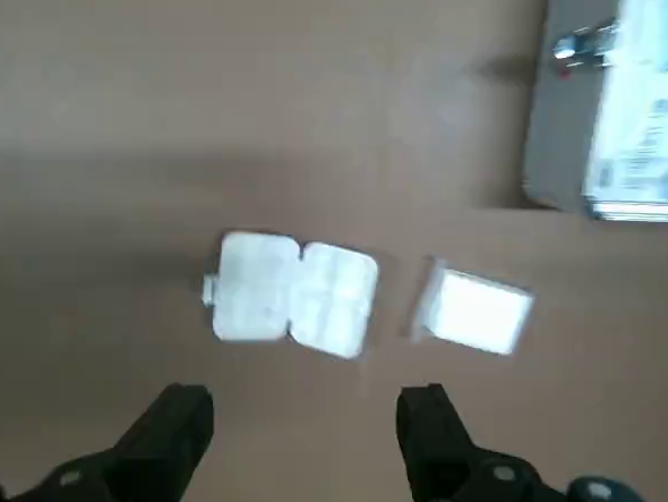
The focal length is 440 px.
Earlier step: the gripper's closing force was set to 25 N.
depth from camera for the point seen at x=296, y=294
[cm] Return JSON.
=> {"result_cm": 44.4}
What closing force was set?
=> The closing force was set to 25 N.
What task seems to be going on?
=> Possibly picking up or packing small items
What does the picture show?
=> A black gripper is over a brown surface with an open white case, a small white rectangular item and part of a grey case with a metal latch.
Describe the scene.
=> A brown surface holds an open, white hinged case with two rounded halves and, to its right, a small bright white rectangular item. Part of a grey case with a shiny metal latch and a glossy, pale printed area shows at the top right. Two black gripper fingers reach in from the bottom edge.
